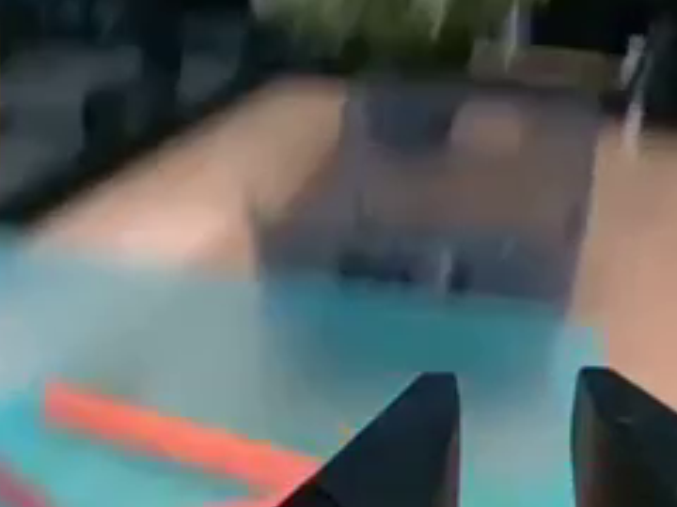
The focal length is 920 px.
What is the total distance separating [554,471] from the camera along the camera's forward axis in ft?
1.097

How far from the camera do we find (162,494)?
33.3 centimetres

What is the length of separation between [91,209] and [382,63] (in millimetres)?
197

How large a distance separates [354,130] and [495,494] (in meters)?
0.248

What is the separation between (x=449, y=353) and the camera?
1.104 ft

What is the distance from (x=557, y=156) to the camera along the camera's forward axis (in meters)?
0.485

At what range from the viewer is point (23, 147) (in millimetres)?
3043

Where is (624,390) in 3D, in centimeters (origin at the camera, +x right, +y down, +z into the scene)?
(3.1, 1.5, 9.4)

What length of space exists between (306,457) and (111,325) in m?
0.107

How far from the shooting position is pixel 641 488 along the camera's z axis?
0.246 ft

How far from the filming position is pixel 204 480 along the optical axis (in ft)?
1.116

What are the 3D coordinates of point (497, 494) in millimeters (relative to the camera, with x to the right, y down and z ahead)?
(58, 87, 326)

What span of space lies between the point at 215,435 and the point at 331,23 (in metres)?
0.300

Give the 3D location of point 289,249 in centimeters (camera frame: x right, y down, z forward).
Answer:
(-1.9, -0.2, 38.1)

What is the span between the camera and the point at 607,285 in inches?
18.02

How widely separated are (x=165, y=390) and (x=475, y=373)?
130 millimetres

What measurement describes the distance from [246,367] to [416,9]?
26.7 cm

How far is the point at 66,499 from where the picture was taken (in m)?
0.335
